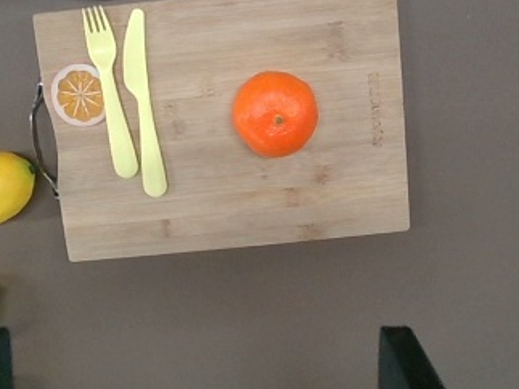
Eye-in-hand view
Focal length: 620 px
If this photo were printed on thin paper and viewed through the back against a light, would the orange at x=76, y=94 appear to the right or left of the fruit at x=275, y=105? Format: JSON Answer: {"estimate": "right"}
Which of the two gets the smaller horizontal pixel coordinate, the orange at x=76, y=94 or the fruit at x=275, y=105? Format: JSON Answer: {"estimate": "the orange"}
